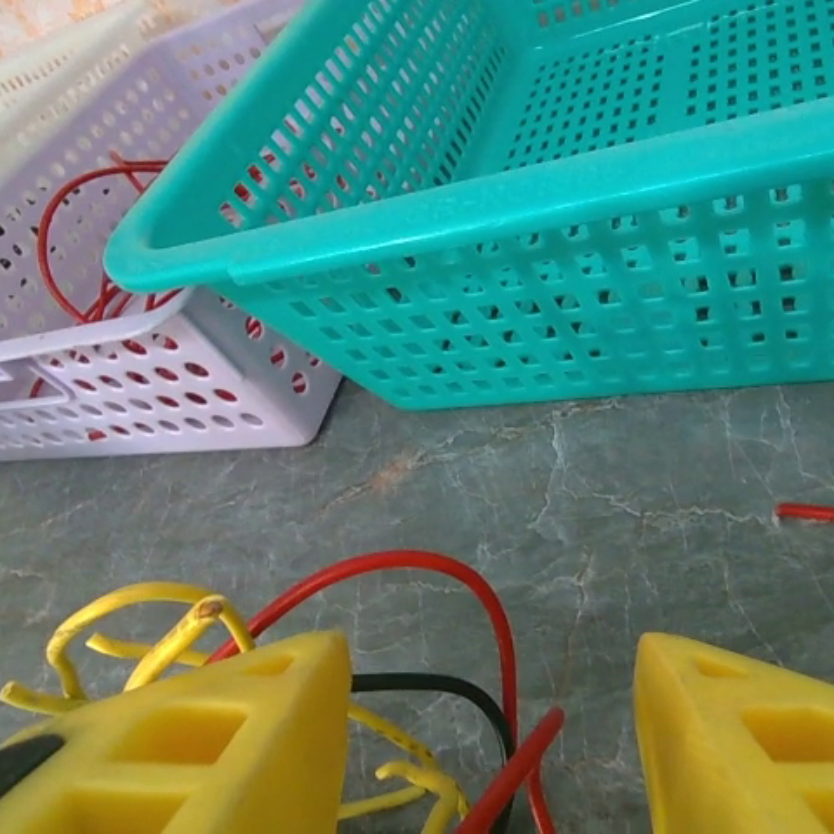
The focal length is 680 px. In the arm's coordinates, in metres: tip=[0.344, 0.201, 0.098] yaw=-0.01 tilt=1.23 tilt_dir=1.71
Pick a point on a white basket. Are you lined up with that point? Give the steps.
White basket: at (190, 374)
Spot straight below the gripper: (638, 804)
Error right in the image ≈ -0.124 m
Error up in the image ≈ 0.130 m
Image right, in the arm's axes = (cos(yaw), sin(yaw)) = (cos(-0.01), sin(-0.01)) = (1.000, -0.010)
Image up, in the arm's axes = (-sin(yaw), cos(yaw)) = (0.010, 1.000)
Move = error right * image right + error up * image up = -0.124 * (1.000, -0.010) + 0.130 * (0.010, 1.000) = (-0.123, 0.131) m
New position = tip + move = (0.344, 0.201) + (-0.123, 0.131) = (0.221, 0.332) m
Length of the move = sqrt((-0.123)^2 + 0.131^2) = 0.180 m
Lined up (within 0.02 m)? 0.180 >= 0.02, so no
